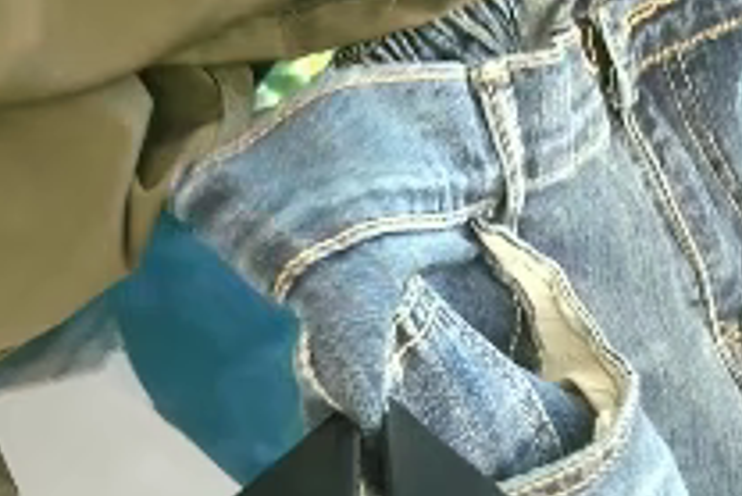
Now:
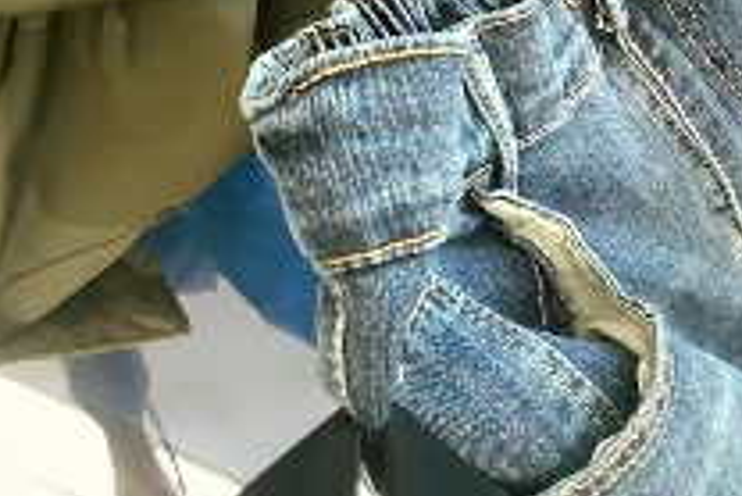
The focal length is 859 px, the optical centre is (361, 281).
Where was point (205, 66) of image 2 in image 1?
[84, 182]
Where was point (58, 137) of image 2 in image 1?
out of view
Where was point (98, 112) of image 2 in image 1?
out of view
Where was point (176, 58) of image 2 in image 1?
[50, 171]
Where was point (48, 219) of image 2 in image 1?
out of view
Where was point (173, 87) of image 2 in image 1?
[41, 203]
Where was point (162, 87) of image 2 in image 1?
[28, 202]
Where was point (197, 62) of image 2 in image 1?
[75, 177]
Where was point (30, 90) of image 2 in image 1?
out of view
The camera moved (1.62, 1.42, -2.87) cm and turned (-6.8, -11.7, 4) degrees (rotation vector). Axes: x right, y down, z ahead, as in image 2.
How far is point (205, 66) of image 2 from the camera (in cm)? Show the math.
In image 1: (84, 182)
Lens distortion: small
Corrected for the turn = (84, 182) rotated by (6.8, 11.7, -4) degrees = (255, 97)
Parallax in x = 255 − 205 = 50 px
Pixels from centre = 255 − 361 = -106 px
Depth = (focal length × move right − pixels from centre × move ahead) ÷ parallax = (859 × 1.62 − (-106) × (-2.87)) ÷ 50 = (1391.58 − 304.22) ÷ 50 = 1087.36 ÷ 50 = 21.7 cm
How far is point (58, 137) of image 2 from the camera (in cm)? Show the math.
In image 1: out of view, so can't triangulate
Depth by eye ≈ 21.2 cm
